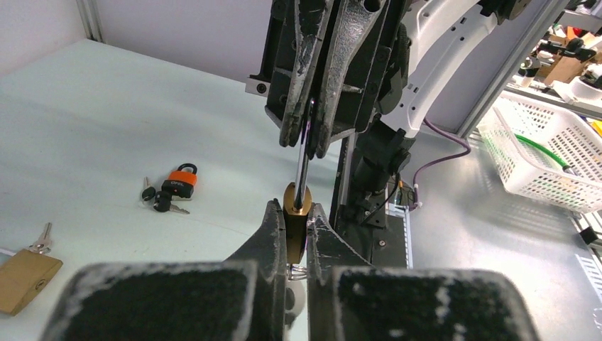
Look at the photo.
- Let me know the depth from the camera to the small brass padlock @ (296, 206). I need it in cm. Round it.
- about 13 cm
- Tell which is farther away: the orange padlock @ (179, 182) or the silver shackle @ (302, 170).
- the orange padlock
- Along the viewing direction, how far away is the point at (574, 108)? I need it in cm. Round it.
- about 107 cm
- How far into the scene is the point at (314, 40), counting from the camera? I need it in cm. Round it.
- about 13 cm
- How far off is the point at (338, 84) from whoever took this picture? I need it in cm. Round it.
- about 12 cm
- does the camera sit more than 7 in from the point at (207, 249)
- yes
